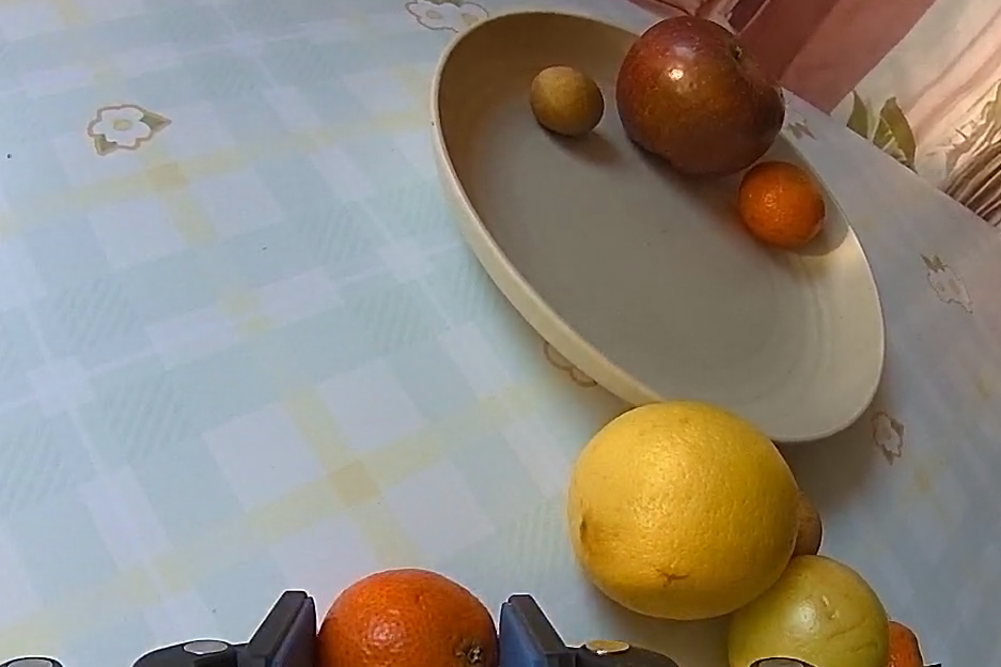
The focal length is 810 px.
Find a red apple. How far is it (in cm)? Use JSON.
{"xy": [694, 97], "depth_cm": 26.3}
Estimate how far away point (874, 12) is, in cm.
45.6
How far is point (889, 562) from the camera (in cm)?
25.7
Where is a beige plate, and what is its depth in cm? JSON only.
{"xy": [629, 261], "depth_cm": 26.9}
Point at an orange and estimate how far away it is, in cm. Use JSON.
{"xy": [404, 642], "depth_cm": 14.0}
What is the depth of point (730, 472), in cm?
17.3
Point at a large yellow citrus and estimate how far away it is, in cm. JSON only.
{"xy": [683, 502], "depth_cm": 17.2}
